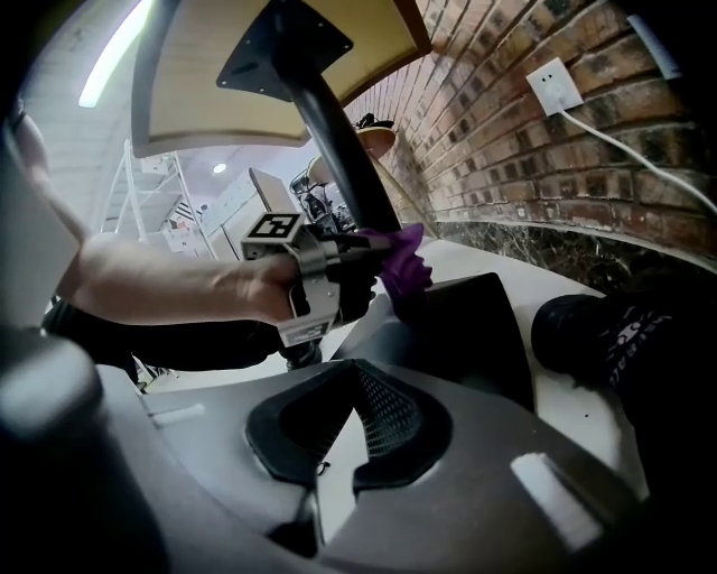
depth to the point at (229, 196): 202 centimetres
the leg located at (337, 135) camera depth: 23 centimetres
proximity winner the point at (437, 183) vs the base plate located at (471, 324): The base plate located at (471, 324)
